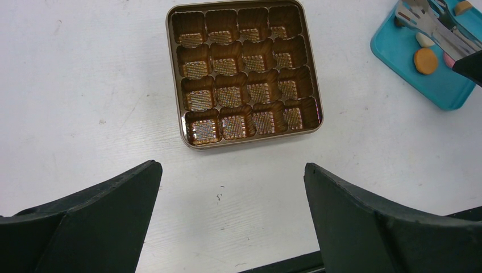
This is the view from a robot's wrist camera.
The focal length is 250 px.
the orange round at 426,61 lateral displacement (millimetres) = 308 to the right
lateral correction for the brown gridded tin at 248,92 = right
